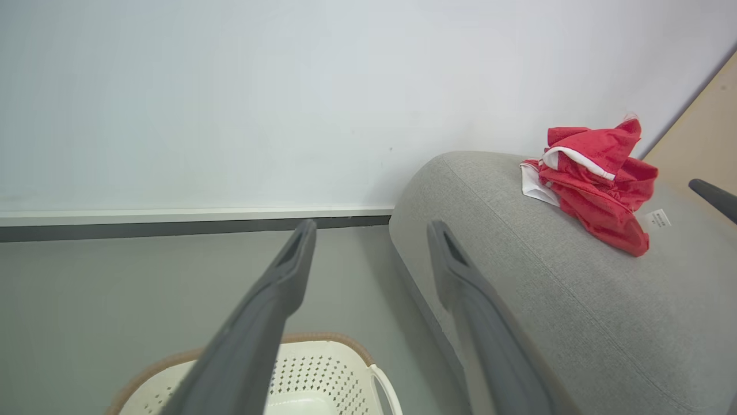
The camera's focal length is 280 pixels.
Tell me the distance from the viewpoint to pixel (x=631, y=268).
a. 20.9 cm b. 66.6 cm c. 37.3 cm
c. 37.3 cm
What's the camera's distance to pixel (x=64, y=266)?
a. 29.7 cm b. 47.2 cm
b. 47.2 cm
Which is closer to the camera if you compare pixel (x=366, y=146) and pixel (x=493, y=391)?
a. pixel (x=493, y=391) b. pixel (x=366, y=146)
a. pixel (x=493, y=391)
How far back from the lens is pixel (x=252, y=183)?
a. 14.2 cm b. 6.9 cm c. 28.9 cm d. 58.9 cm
d. 58.9 cm
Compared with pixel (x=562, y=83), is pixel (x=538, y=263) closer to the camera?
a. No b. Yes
b. Yes
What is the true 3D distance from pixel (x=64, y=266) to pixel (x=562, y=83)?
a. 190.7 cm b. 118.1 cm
b. 118.1 cm
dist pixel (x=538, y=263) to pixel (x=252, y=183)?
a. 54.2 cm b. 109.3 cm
a. 54.2 cm
